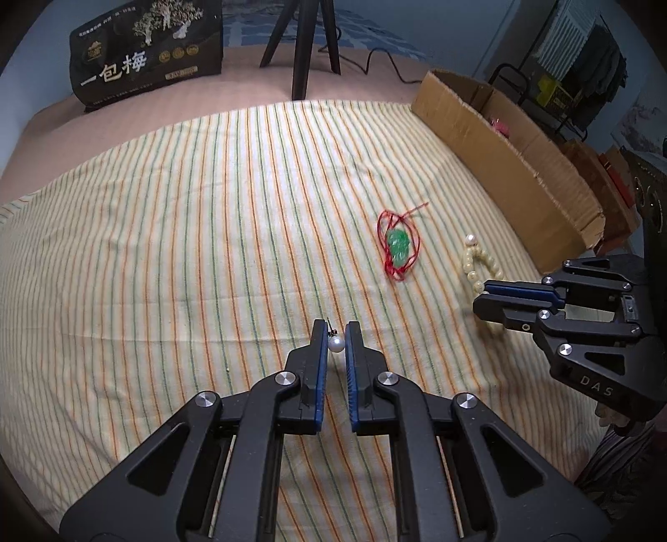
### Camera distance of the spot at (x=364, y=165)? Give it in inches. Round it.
8 in

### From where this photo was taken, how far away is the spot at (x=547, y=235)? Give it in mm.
172 mm

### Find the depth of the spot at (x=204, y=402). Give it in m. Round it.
0.06 m

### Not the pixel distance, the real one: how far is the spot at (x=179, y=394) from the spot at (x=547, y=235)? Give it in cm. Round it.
30 cm

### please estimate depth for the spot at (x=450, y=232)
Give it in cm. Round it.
19 cm

